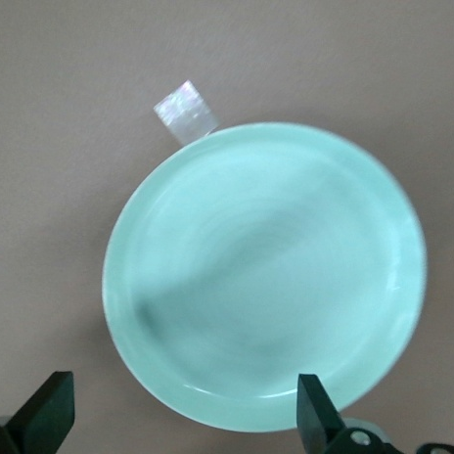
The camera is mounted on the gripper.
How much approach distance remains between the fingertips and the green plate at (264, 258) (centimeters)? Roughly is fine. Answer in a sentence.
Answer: The fingertips would come level with the green plate at (264, 258) after a forward move of 7 cm.
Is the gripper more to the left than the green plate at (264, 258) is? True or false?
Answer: True.
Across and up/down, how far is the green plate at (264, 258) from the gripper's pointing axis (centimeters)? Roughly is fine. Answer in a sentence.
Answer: It's 4 cm to the right and 4 cm up in the gripper's frame.
